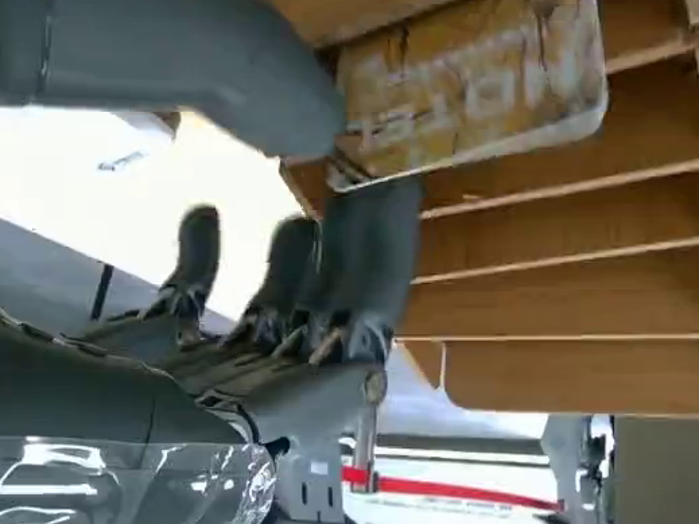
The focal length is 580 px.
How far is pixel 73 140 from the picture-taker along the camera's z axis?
27.6 centimetres

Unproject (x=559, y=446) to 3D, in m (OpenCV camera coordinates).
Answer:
(1.192, 1.049, 3.358)

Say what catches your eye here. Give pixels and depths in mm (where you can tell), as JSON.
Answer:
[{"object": "card", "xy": [469, 73]}, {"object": "rack", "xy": [626, 241], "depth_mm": 145}]

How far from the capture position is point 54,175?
372mm

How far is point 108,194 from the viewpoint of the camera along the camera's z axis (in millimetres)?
390

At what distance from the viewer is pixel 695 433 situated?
26.9 centimetres

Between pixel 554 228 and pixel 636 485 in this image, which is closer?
pixel 554 228

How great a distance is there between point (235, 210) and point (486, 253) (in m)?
0.264

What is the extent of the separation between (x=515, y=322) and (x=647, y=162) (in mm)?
71

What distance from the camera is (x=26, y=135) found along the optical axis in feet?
0.900

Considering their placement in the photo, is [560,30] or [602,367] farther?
[602,367]

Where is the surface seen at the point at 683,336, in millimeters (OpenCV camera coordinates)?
(90, 20, 158)

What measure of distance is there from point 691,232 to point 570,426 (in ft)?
11.726

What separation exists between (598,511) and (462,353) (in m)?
2.022

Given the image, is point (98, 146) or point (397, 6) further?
point (98, 146)

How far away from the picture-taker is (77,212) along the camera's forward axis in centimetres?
42.2

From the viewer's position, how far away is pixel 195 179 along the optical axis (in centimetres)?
36.2

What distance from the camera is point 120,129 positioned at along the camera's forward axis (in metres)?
0.265
